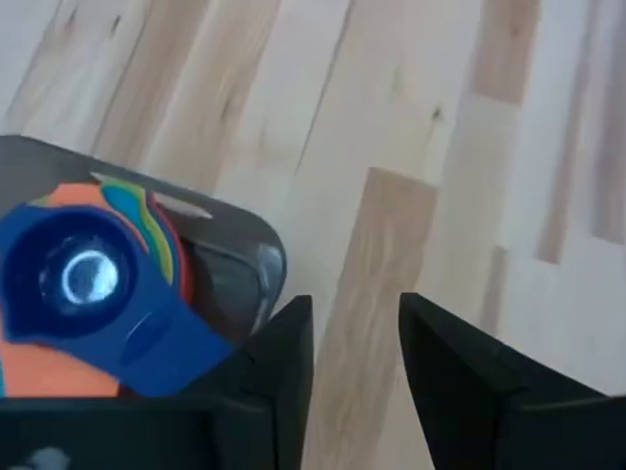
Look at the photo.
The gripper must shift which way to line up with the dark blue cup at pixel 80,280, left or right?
Left
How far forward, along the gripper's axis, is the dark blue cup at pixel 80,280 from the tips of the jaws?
0.059 m
